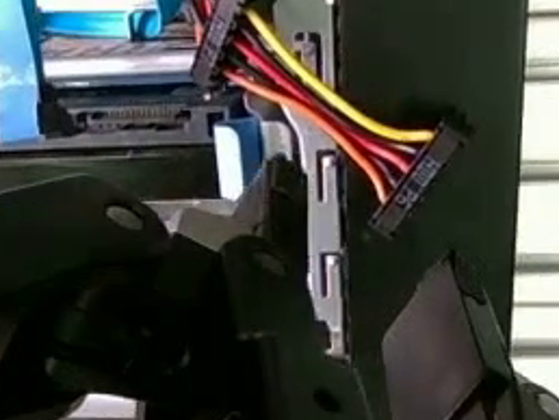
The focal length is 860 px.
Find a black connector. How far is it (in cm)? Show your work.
Position in the image: (449, 139)
Endpoints: (377, 232), (458, 127)
Apparent size = sqrt((458 - 377)^2 + (232 - 127)^2) = 133 px
Physical size ≈ 2.4 cm
Depth = focal length * physical size / apparent size = 860 * 2.4 / 133 = 15.5 cm
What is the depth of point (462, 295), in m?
0.139
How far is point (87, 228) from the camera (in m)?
0.104
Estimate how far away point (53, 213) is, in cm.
10.3
